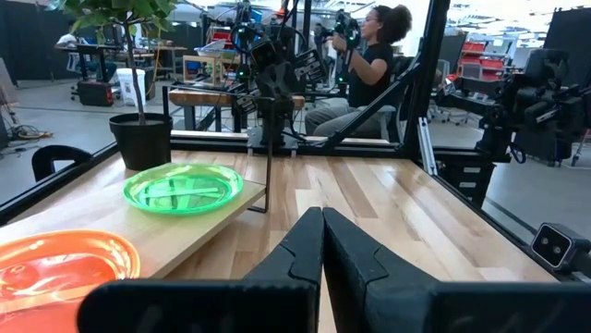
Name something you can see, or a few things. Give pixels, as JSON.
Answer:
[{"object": "person", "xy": [370, 55]}]

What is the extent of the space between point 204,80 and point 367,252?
2.171m

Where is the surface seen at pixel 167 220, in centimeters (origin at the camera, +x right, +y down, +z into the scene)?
(-15.9, 6.3, 36.4)

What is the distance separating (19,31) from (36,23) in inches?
10.07

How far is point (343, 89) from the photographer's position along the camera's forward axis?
2.084m

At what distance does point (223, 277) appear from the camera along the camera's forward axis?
1.126 feet

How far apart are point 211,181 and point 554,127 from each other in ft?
2.475

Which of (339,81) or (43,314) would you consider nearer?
(43,314)

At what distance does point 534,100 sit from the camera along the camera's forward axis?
681mm

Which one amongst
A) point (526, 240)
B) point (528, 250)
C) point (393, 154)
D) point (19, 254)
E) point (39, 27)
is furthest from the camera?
point (39, 27)

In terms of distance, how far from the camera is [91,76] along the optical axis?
4.695 m

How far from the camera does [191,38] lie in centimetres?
428.3

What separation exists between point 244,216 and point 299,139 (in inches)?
14.44

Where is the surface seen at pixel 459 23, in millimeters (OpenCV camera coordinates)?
(2382, -2140, 4360)

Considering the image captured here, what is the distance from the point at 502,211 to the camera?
2298 mm

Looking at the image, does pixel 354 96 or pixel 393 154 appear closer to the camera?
pixel 393 154

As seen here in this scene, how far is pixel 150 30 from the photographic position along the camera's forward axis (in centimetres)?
54.6

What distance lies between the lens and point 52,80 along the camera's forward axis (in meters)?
4.784
